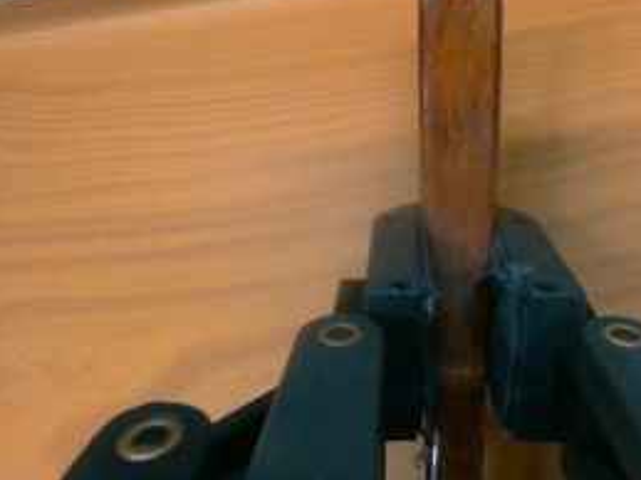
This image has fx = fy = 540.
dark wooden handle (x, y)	(461, 90)
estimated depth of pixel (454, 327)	80 mm
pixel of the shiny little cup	Shiny little cup not found
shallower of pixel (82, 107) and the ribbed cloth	Not visible
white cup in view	NO
